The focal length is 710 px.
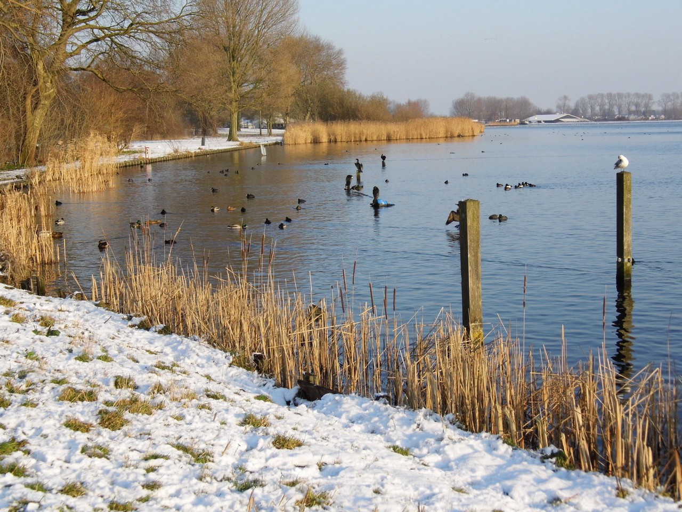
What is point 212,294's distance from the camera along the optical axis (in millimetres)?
10211

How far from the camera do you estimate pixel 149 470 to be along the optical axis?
4.05m

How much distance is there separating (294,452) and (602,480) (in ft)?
6.36

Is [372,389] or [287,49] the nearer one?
[372,389]

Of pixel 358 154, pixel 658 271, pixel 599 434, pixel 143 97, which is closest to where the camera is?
pixel 599 434

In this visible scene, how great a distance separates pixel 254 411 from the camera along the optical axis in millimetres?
5434

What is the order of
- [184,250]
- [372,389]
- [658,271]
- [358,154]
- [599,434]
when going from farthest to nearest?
1. [358,154]
2. [184,250]
3. [658,271]
4. [372,389]
5. [599,434]

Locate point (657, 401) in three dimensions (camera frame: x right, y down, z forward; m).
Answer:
(2.29, 1.05, 5.15)

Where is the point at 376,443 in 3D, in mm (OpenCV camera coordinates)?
(248, 1309, 4980)

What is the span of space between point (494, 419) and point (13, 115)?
25571mm

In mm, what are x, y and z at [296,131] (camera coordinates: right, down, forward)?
(-3833, -10719, 61375)

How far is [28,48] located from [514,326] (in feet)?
53.0

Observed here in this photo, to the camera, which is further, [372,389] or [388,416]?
[372,389]

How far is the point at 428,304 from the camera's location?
34.4ft

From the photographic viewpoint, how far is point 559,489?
14.1ft

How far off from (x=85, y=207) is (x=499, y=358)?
61.1 feet

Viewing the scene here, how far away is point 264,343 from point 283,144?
55.2 metres

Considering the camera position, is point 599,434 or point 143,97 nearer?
point 599,434

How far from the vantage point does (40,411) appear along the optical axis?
4.70 m

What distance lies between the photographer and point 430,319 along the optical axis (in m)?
9.70

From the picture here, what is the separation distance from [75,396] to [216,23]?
3025 cm

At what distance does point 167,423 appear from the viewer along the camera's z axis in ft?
15.9

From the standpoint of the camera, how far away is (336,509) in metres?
3.80
